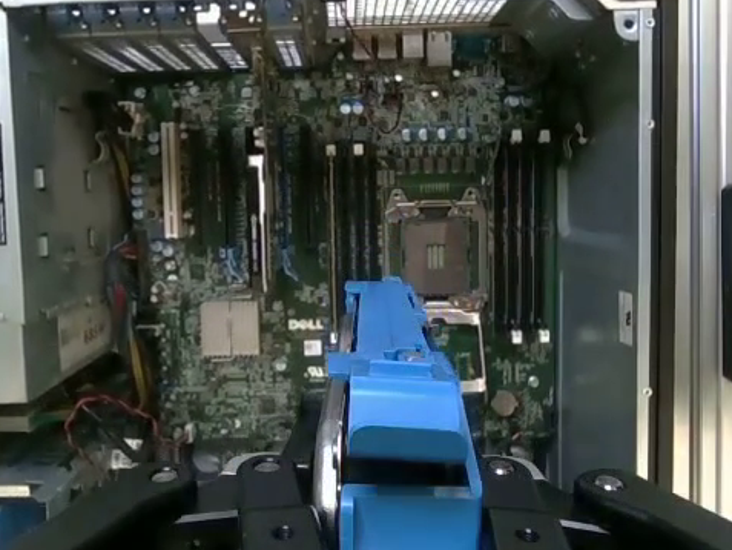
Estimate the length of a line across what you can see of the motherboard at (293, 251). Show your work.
Real size: about 31.4 cm
Edge pixels: (141, 257), (553, 241)
Size in the image = sqrt((553 - 141)^2 + (257 - 241)^2) = 412 px
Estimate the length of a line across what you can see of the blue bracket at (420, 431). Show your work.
Real size: about 2.0 cm
Edge pixels: (347, 436), (466, 428)
Size in the image = sqrt((466 - 347)^2 + (436 - 428)^2) = 119 px
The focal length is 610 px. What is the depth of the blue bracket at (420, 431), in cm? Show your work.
Distance from the camera = focal length * real size / size in the image = 610 * 2.0 / 119 = 10.3 cm
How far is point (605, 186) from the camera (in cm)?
37.8
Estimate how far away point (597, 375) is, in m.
0.397
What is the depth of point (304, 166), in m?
0.461
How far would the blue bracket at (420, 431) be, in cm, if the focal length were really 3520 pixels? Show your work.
Distance from the camera = focal length * real size / size in the image = 3520 * 2.0 / 119 = 59.2 cm
